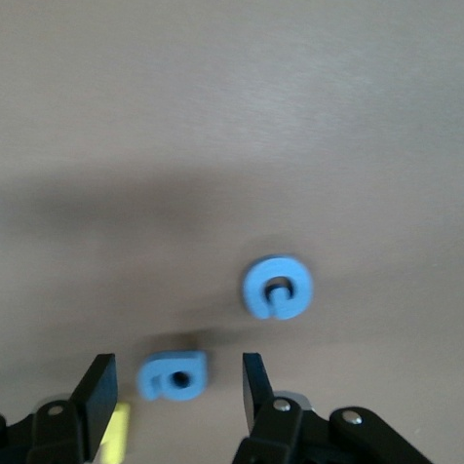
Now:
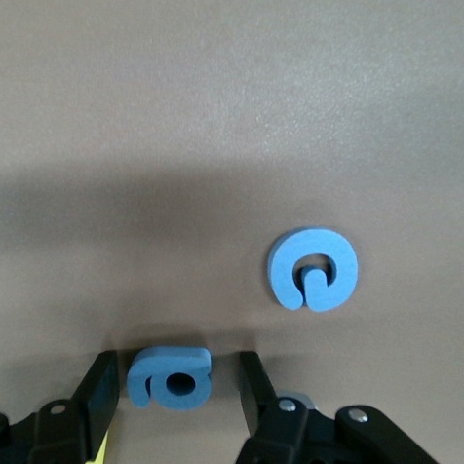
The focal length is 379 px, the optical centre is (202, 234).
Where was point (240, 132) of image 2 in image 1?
[217, 186]
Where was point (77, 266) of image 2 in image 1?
[96, 293]
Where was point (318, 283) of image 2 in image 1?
[283, 297]
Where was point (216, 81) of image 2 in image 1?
[198, 150]
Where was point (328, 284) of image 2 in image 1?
[291, 298]
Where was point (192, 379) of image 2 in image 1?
[191, 375]
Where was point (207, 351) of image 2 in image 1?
[200, 352]
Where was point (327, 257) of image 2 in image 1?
[288, 278]
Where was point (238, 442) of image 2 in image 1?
[228, 422]
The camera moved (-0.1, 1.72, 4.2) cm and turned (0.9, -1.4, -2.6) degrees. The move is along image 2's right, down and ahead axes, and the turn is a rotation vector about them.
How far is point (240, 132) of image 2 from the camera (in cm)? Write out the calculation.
Same point in image 1: (217, 186)
Lens distortion: small
Corrected for the turn = (217, 186) rotated by (-0.9, 1.4, 2.6) degrees = (228, 193)
Shift in y = 193 − 132 = 61 px
Pixels from centre = 193 − 234 = -41 px
Depth = (focal length × move down − pixels from centre × move ahead) ÷ shift = (379 × 1.72 − (-41) × 4.2) ÷ 61 = (651.88 − (-172.2)) ÷ 61 = 824.08 ÷ 61 = 13.5 cm
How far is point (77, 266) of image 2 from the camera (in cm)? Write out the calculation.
Same point in image 1: (96, 293)
Lens distortion: small
Corrected for the turn = (96, 293) rotated by (-0.9, 1.4, 2.6) degrees = (103, 294)
Shift in y = 294 − 266 = 28 px
Pixels from centre = 294 − 234 = 60 px
Depth = (focal length × move down − pixels from centre × move ahead) ÷ shift = (379 × 1.72 − 60 × 4.2) ÷ 28 = (651.88 − 252) ÷ 28 = 399.88 ÷ 28 = 14.3 cm
